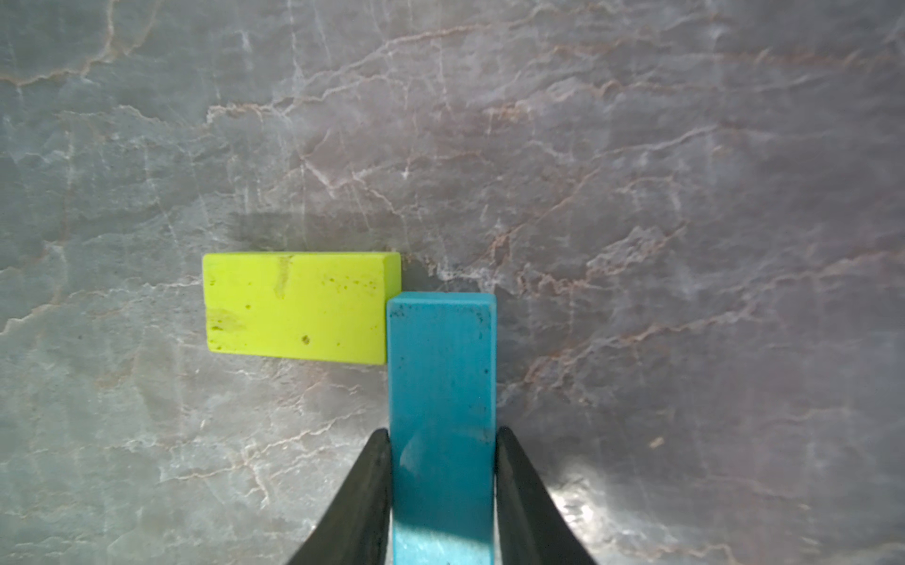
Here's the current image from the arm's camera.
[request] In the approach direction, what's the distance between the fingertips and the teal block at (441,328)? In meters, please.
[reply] Around 0.007 meters to go.
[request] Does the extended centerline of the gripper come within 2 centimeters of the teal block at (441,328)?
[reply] no
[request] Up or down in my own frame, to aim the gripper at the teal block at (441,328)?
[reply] Go up.
